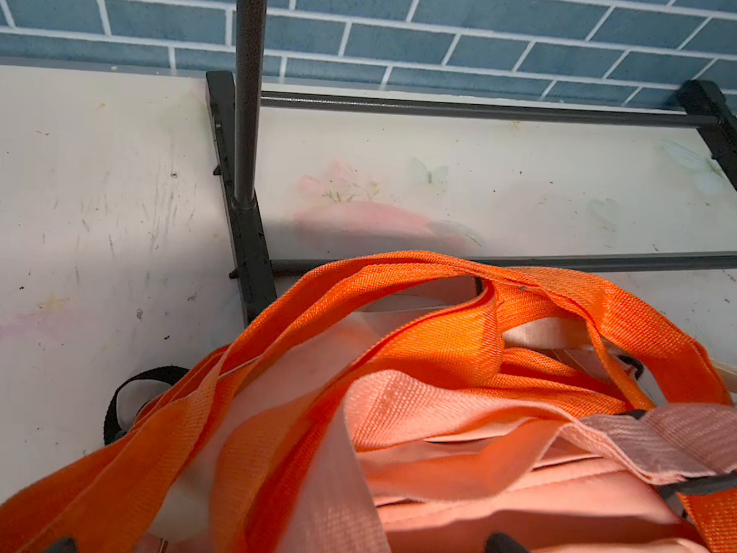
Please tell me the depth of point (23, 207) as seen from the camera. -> 288mm
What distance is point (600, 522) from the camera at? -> 202mm
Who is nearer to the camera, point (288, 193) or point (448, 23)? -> point (288, 193)
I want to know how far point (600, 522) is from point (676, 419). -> 57mm
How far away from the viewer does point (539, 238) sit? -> 460mm
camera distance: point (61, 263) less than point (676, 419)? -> no
